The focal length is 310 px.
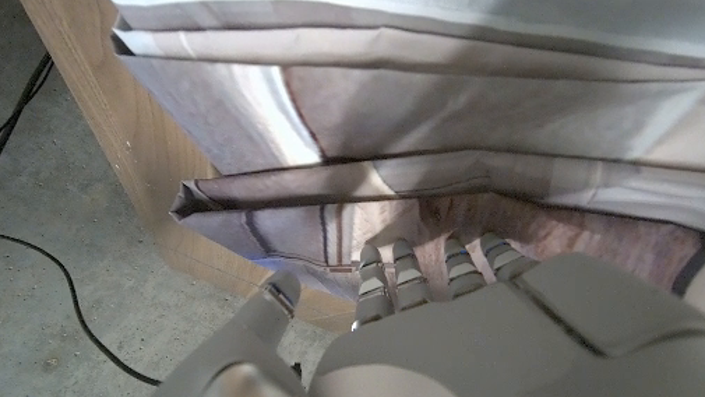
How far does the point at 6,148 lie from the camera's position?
0.917 metres

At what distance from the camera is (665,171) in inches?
5.01

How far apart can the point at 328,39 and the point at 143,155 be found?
0.292 m

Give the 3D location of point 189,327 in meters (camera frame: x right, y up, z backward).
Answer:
(-0.477, -0.351, -0.911)

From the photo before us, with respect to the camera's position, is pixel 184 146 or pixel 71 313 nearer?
pixel 184 146

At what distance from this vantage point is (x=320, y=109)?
0.510ft

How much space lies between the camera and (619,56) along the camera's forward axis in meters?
0.106

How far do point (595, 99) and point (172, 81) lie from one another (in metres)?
0.184

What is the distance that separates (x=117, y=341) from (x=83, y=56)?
0.869m

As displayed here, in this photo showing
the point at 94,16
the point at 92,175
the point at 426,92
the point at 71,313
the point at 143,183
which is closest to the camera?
the point at 426,92

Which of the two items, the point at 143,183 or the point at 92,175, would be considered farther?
the point at 92,175

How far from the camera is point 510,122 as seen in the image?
13.8cm

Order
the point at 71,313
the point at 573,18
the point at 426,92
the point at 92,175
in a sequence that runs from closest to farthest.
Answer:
the point at 573,18
the point at 426,92
the point at 71,313
the point at 92,175

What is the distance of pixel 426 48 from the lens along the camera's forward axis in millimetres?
124

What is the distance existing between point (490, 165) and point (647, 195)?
69mm

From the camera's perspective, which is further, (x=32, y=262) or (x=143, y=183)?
(x=32, y=262)

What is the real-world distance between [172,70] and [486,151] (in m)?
0.151

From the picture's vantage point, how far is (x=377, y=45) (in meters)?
0.128

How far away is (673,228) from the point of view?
13.6cm

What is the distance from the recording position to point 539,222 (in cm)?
15.1

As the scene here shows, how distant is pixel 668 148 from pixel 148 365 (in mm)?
1082

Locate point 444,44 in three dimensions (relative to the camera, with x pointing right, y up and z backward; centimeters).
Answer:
(3.5, 5.3, -12.1)

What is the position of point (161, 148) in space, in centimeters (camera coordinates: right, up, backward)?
(-18.3, 4.2, -31.3)
